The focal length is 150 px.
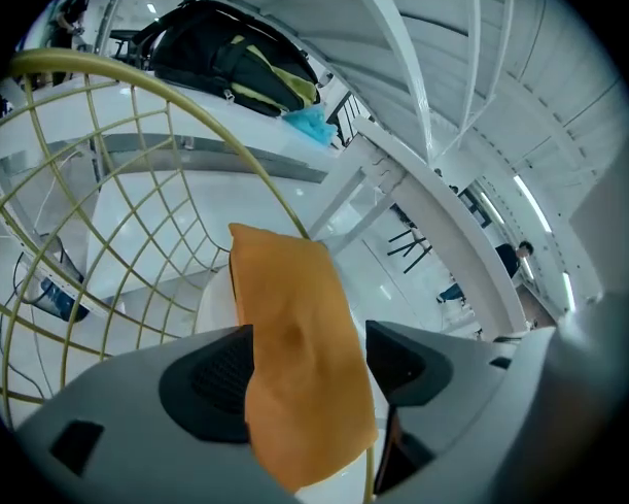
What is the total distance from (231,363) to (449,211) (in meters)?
0.28

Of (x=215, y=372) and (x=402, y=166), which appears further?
(x=402, y=166)

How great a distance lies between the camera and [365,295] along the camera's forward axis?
1161 millimetres

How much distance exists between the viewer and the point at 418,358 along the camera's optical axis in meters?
0.04

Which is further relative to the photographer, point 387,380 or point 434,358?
point 387,380

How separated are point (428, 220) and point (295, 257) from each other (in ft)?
0.68

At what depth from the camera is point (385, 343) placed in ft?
0.21

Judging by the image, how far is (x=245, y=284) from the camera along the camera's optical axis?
0.16 meters

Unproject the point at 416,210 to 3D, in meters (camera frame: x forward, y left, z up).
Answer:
(0.219, -0.163, 0.065)

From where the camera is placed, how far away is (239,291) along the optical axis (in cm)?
15.7

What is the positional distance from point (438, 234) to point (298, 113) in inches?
17.64

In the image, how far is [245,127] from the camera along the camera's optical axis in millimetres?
199

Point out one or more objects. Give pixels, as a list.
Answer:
- white seat [215,309]
- wire mesh [135,224]

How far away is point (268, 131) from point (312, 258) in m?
0.24

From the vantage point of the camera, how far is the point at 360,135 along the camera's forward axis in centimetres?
23.5

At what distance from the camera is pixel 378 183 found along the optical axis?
0.25 metres

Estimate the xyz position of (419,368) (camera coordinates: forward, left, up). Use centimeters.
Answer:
(4.2, -3.7, -4.1)
